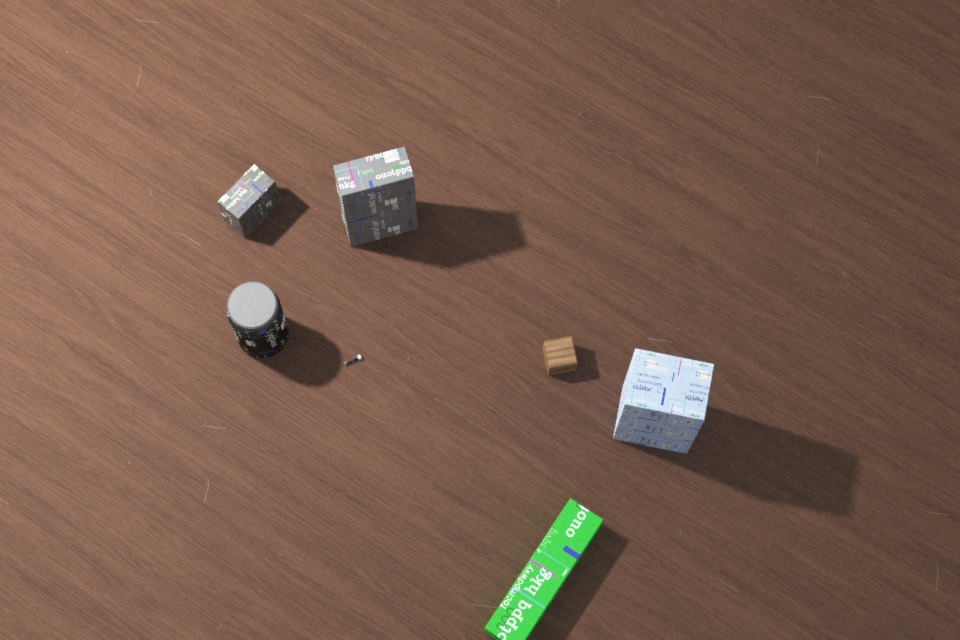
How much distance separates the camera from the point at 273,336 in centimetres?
209.1

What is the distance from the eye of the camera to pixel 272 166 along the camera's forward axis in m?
2.232

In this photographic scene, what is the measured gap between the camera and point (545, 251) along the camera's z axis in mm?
2202

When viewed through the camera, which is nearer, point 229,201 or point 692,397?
point 692,397

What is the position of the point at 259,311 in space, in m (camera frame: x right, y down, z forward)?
(-0.254, -0.010, 2.048)

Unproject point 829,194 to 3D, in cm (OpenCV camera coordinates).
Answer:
(43.9, -15.8, 222.8)

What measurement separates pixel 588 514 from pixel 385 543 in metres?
0.242

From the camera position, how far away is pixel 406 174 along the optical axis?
6.704 ft

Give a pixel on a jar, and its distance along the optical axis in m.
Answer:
(257, 319), 2.045 m

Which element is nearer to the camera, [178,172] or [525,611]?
[525,611]

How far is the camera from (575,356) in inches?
83.68

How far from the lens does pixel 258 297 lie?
205.3 cm

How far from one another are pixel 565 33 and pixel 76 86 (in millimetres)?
629

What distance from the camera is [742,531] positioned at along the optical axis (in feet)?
6.889

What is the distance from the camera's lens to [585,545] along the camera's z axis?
2.055 meters

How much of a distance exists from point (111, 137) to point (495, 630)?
0.789 meters

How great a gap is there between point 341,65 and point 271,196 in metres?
0.215
